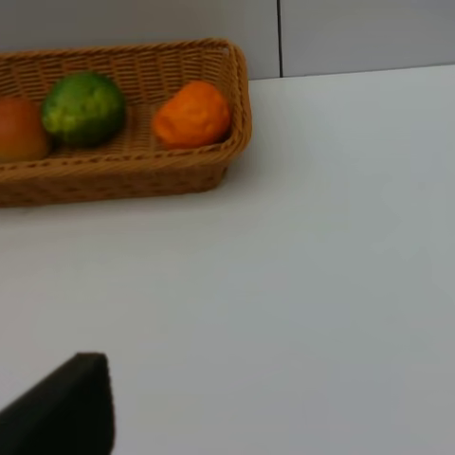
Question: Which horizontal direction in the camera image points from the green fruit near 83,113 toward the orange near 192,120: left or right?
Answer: right

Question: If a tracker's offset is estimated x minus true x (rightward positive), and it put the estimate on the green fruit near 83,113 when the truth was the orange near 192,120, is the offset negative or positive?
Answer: negative

